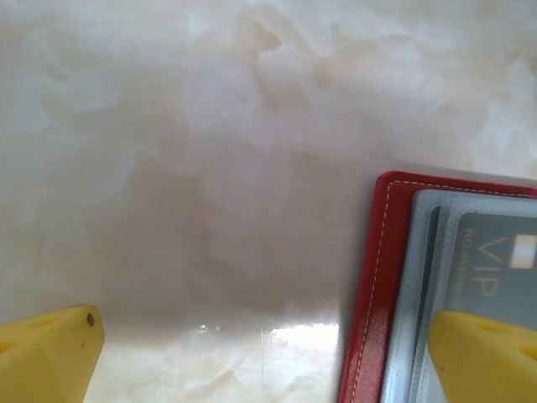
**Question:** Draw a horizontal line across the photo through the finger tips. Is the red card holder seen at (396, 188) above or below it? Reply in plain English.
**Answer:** In the photo, the red card holder seen at (396, 188) is above the finger tips.

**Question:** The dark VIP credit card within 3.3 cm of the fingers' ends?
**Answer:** No

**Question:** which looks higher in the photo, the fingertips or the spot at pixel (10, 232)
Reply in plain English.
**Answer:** The spot at pixel (10, 232) is higher in the photo.

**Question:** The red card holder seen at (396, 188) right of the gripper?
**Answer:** Yes

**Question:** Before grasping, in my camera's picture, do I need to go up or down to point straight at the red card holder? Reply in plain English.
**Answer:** In the camera picture, the vertical way to aim at the red card holder is up.

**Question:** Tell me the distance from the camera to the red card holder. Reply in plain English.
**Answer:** In this image, the depth of the red card holder is roughly 10.5 cm.

